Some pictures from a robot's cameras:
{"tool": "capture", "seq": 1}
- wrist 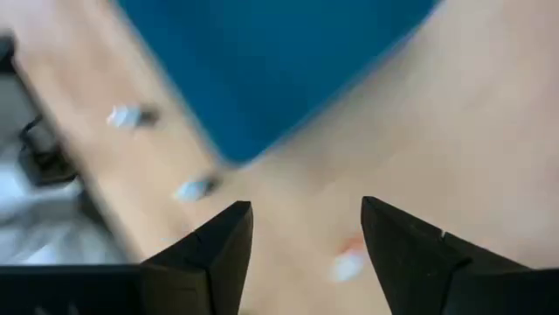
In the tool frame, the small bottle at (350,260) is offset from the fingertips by five centimetres right, twelve centimetres down and eleven centimetres forward.
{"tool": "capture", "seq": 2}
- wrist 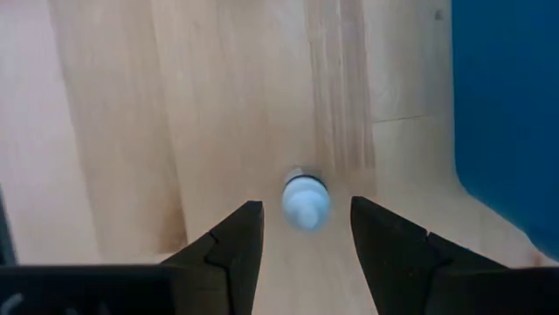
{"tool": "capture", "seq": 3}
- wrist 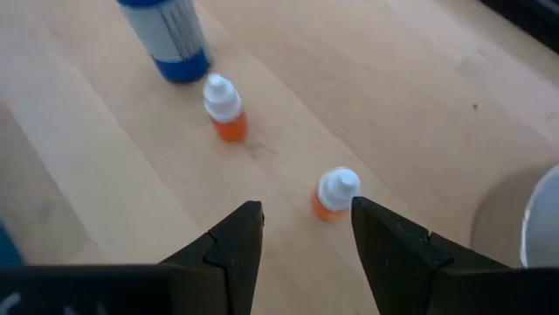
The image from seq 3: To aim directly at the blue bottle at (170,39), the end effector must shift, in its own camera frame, up.
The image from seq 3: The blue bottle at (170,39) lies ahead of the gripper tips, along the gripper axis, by seven centimetres.
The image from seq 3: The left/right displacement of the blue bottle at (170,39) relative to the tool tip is seven centimetres left.
